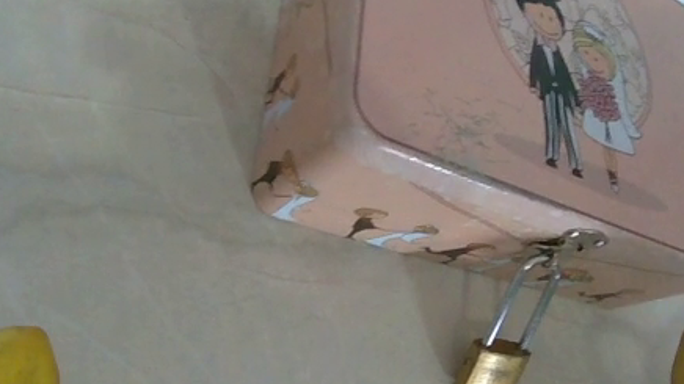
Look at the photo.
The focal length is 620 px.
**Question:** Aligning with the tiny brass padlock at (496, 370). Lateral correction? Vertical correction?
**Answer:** right by 2.4 inches; down by 5.6 inches

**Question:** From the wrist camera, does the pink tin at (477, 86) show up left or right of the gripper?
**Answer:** right

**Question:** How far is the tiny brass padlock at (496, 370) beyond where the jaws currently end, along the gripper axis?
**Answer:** 5.0 inches

